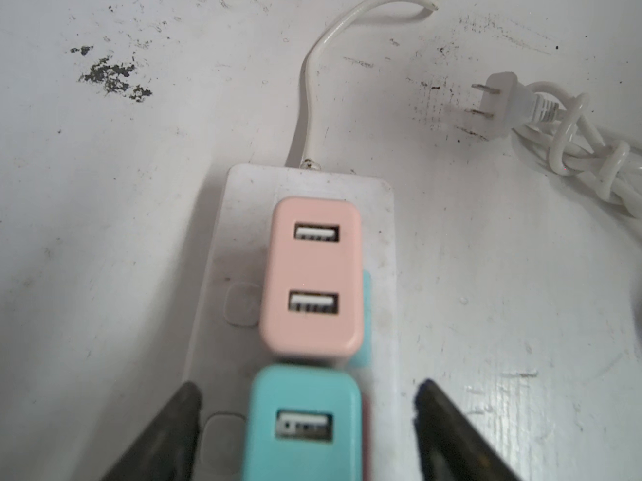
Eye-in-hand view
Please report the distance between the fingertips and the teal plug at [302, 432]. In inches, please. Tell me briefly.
The teal plug at [302, 432] is 0.9 in away.

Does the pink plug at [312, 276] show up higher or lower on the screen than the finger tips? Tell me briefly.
The pink plug at [312, 276] is higher in the picture.

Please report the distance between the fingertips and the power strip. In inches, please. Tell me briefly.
The power strip is 2.6 in away.

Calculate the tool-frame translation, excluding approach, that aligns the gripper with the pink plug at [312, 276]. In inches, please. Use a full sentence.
It's 0.1 in right and 1.4 in up in the gripper's frame.

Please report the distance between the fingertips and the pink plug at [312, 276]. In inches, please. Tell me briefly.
The pink plug at [312, 276] is 1.4 in away.

